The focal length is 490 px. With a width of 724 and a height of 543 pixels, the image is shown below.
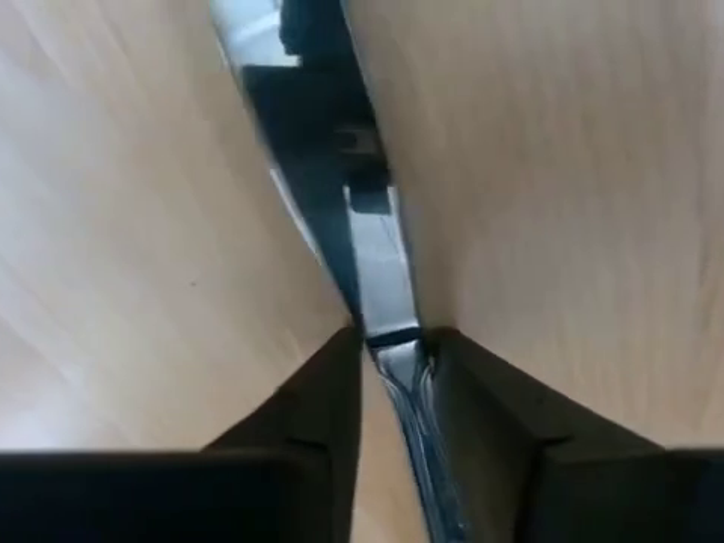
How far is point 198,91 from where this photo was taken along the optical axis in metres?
0.08

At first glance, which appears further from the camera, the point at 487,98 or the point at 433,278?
the point at 433,278

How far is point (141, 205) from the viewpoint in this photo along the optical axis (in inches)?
3.52

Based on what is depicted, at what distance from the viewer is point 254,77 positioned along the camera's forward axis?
0.239 feet

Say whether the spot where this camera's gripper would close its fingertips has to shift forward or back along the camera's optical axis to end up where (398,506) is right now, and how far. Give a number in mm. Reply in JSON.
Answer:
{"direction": "forward", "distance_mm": 36}

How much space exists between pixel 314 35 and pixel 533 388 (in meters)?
0.06

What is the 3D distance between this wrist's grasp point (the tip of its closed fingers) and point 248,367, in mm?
35

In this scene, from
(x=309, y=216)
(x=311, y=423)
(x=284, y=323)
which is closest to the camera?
(x=311, y=423)

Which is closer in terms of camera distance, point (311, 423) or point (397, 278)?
point (311, 423)

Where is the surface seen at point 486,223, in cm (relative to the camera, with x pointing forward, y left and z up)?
(9.2, -2.3, 0.9)

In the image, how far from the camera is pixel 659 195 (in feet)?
0.29

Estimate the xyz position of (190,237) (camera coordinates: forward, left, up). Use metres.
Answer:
(0.093, 0.033, 0.007)

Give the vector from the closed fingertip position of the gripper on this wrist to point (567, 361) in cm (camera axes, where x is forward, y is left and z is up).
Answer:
(0.3, -3.9, -0.2)

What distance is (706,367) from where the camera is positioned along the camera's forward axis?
11.3cm

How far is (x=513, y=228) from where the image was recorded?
3.64 inches

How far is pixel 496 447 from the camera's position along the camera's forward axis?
2.77 inches

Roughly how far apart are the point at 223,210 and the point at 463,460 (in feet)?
0.20

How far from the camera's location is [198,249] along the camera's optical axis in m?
0.10

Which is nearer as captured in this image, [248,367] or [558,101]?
[558,101]

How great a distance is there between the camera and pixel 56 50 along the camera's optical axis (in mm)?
74

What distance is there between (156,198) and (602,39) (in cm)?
7.9

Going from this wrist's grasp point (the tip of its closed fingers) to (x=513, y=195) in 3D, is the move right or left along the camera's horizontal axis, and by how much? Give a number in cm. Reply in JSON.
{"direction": "right", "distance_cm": 1.9}

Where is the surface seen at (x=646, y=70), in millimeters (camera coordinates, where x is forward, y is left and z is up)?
(76, -44, 31)

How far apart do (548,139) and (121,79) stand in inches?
2.78

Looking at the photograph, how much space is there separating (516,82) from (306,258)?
0.05m

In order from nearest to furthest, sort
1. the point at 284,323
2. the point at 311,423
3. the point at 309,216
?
the point at 311,423 → the point at 309,216 → the point at 284,323

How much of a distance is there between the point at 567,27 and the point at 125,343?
105 millimetres
